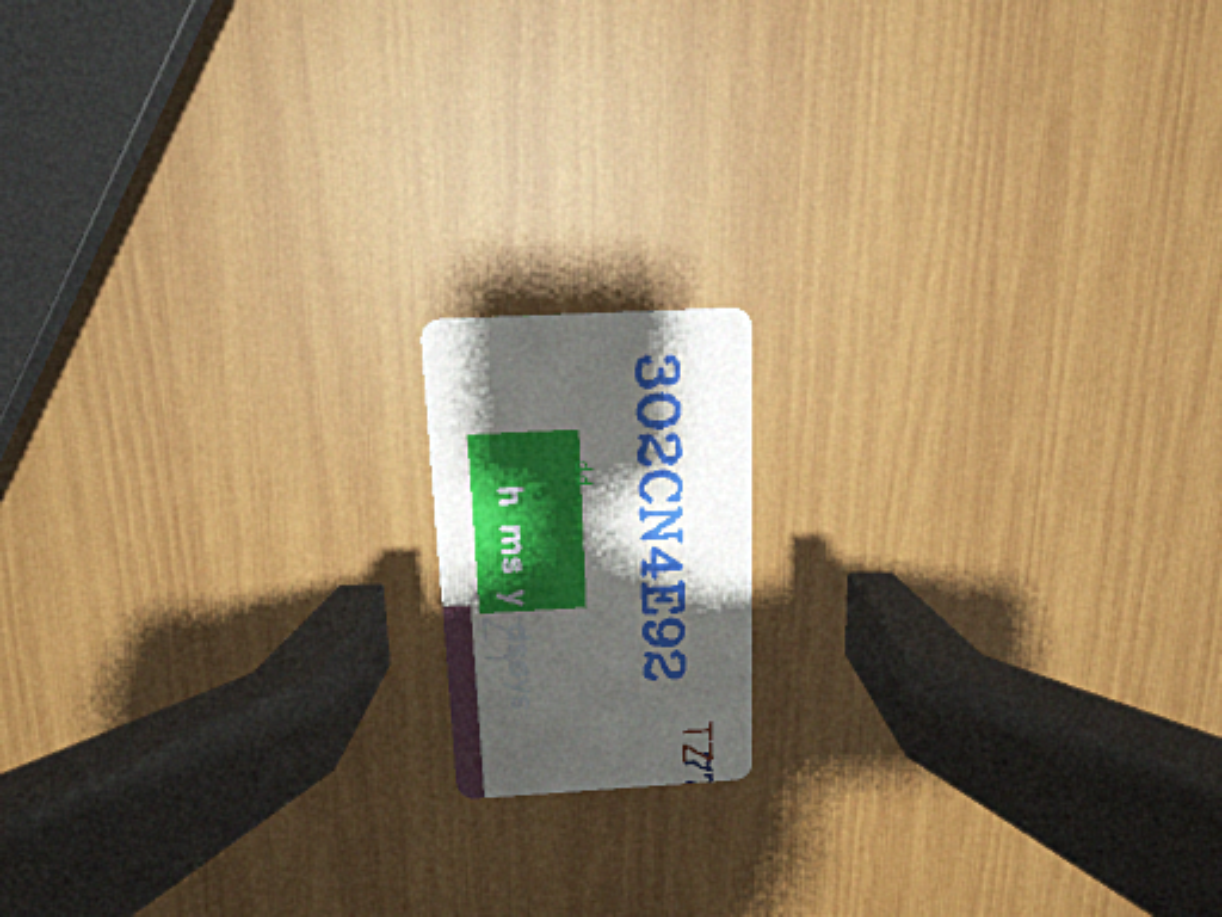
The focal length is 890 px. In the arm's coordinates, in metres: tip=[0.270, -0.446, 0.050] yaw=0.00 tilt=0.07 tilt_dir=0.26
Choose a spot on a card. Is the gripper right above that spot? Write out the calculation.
Card: pixel (595, 545)
Spot straight below the gripper: (601, 546)
Offset right in the picture: about -0.001 m
Offset up in the picture: about 0.000 m
Picture right, in the arm's axes = (cos(yaw), sin(yaw)) = (cos(0.00), sin(0.00)) = (1.000, 0.000)
Picture up, in the arm's axes = (-sin(yaw), cos(yaw)) = (0.000, 1.000)
Move = offset right * picture right + offset up * picture up = -0.001 * (1.000, 0.000) + 0.000 * (0.000, 1.000) = (-0.001, 0.000) m
Target = tip + move = (0.270, -0.446) + (-0.001, 0.000) = (0.269, -0.446) m
Length of the move = sqrt((-0.001)^2 + 0.000^2) = 0.001 m
Lined up (within 0.02 m)? 0.001 < 0.02, so yes
